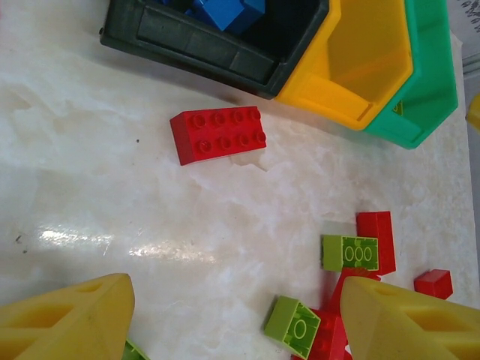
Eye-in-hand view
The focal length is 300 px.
In which lateral direction, left or right, does the lime green brick at (292, 325) sit relative to the gripper? Tell me briefly. -> Should be right.
the 3d offset from hand to the glossy red brick at (205, 134) in hand frame
Round it. Answer in a sentence. -> Go 2 cm to the left, 2 cm up and 11 cm forward.
How much up-down offset separates the lime green brick at (292, 325) from the TCP's approach line in the tool frame? Round it. Answer in a sentence. -> Offset is 12 cm down.
What's the approach-axis offset to the lime green brick at (292, 325) from the fingertips? Round it. Tell me briefly. -> 8 cm along the approach axis.
